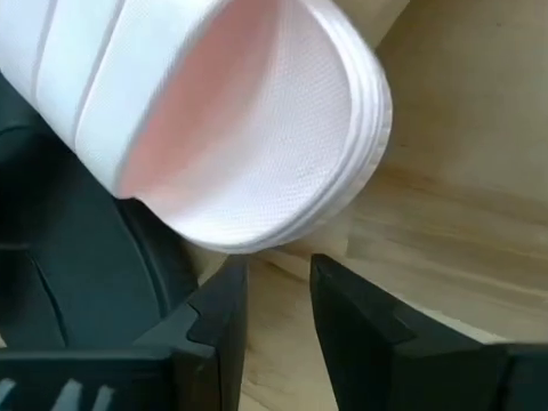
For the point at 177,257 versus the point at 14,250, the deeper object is the point at 14,250.
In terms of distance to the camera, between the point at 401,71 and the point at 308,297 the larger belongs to the point at 308,297.
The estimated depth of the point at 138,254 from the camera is 151 millimetres.
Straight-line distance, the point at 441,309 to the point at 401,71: 100 millimetres.
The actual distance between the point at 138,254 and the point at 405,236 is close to 113 millimetres.
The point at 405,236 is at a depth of 162 millimetres.
